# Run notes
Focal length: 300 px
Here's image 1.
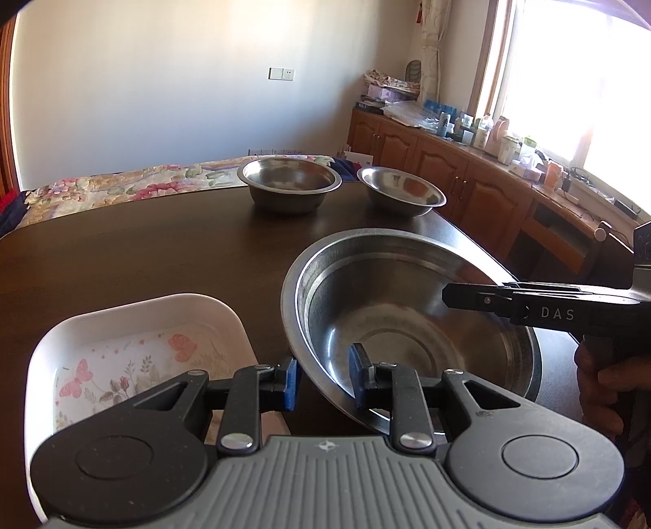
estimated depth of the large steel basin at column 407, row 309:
8.7 inches
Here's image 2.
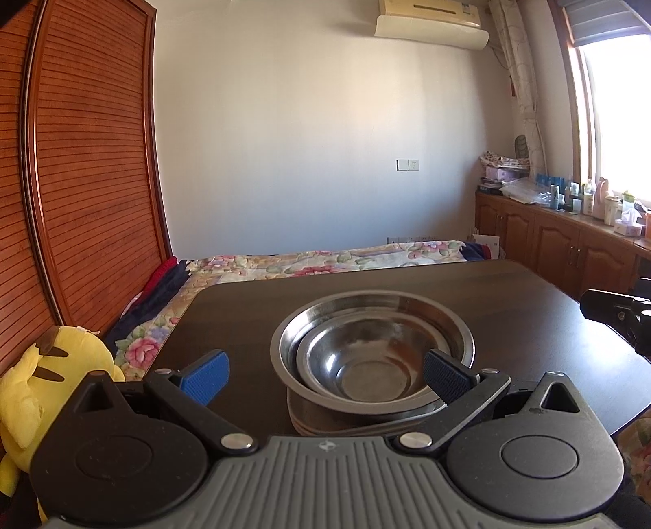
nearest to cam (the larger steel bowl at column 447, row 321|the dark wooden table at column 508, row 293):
the larger steel bowl
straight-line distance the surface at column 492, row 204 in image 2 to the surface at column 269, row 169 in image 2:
63.1 inches
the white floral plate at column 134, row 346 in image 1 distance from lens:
6.5 inches
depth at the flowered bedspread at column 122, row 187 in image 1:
36.3 inches
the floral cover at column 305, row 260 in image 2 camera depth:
56.9 inches
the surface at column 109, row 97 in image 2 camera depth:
27.8 inches
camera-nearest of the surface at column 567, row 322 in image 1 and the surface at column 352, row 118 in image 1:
the surface at column 567, row 322 in image 1
